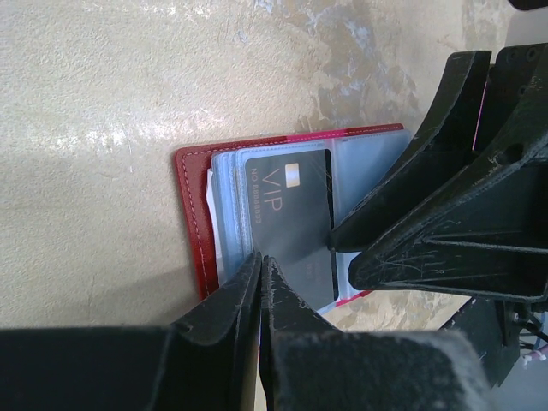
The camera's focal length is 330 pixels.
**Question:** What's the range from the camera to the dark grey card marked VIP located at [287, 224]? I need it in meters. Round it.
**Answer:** It's about 0.16 m away.

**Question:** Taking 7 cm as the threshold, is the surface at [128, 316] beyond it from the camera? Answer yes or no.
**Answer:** yes

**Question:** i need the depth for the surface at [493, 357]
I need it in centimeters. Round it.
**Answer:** I'd say 35 cm.

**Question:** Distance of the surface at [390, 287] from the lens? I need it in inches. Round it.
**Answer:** The camera is 6 in from the surface at [390, 287].

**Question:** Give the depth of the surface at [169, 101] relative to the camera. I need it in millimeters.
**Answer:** The surface at [169, 101] sits about 136 mm away.

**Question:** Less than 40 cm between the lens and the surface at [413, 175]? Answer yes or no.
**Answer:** yes

